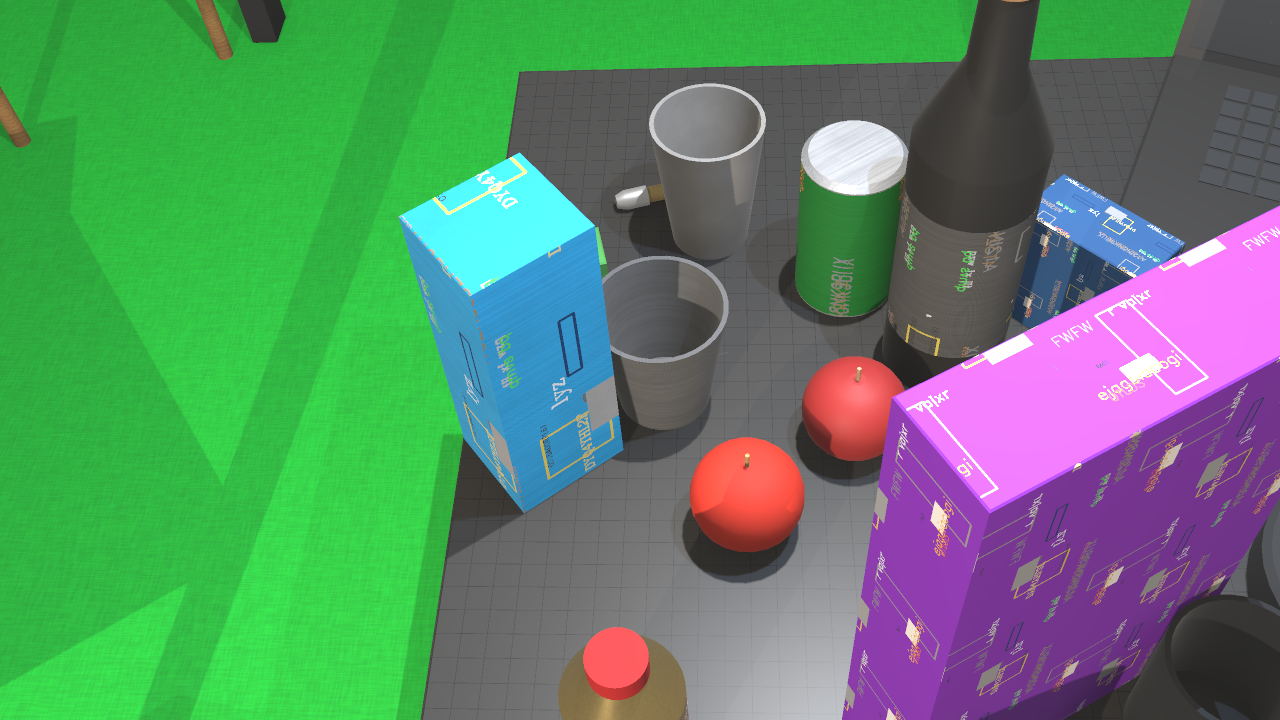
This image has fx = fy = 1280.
Tell me the distance from the viewpoint to the box at (519, 326). ~66.4 cm
Please tell me the depth of the cup at (662, 327) as seen from the camera. ~83.0 cm
Find the depth of the plug at (639, 196). ~92.9 cm
